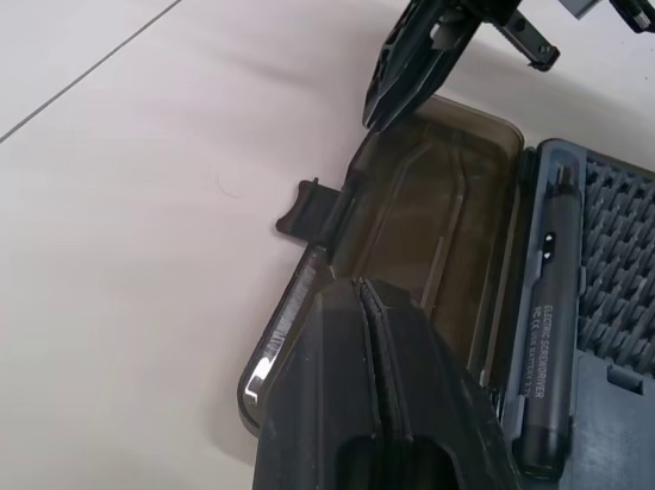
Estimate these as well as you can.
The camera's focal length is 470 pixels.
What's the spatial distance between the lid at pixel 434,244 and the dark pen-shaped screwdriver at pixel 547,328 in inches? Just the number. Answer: 2.4
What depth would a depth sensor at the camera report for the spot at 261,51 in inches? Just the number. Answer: 11.7
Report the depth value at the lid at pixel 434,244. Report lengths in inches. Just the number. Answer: 8.6
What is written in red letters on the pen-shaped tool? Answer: The lettering is white, not red
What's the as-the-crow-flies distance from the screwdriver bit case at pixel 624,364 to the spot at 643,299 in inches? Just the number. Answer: 1.3
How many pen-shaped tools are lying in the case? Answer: One
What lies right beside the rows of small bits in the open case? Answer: An electric screwdriver
